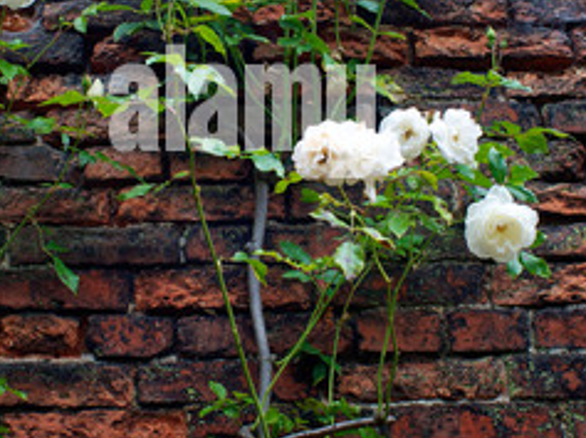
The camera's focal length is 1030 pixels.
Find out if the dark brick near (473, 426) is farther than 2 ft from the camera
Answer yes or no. yes
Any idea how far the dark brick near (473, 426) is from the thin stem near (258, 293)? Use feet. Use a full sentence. From the dark brick near (473, 426) to the thin stem near (258, 293) it is 1.1 ft.
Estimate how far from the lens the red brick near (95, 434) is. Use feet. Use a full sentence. The red brick near (95, 434) lies at roughly 4.3 ft from the camera.
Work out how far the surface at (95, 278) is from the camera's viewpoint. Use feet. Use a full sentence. Relative to the camera, the surface at (95, 278) sits at a depth of 4.5 ft.
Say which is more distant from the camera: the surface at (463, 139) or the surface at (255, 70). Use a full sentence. Seen from the camera, of the surface at (463, 139) and the surface at (255, 70) the further one is the surface at (255, 70).
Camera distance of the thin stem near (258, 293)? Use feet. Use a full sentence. Relative to the camera, the thin stem near (258, 293) sits at a depth of 4.4 ft.
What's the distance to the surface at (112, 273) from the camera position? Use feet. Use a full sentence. From the lens, the surface at (112, 273) is about 4.5 ft away.
